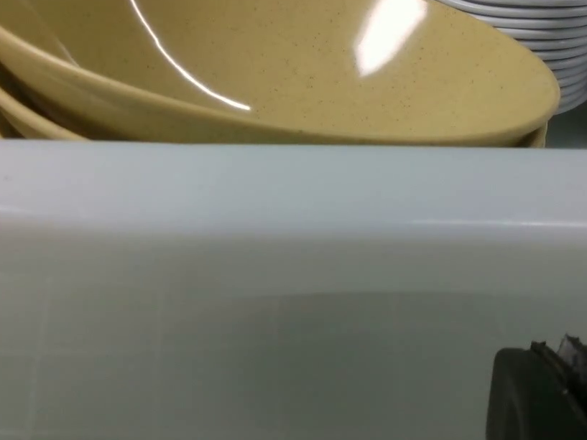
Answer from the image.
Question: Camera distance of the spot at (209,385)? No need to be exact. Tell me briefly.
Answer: Estimated at 18cm.

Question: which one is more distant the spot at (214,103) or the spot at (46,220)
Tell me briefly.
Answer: The spot at (214,103).

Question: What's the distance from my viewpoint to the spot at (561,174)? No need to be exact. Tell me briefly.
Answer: It's roughly 13cm from the lens.

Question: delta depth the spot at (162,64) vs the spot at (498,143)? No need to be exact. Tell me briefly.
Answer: I'd say 13cm.

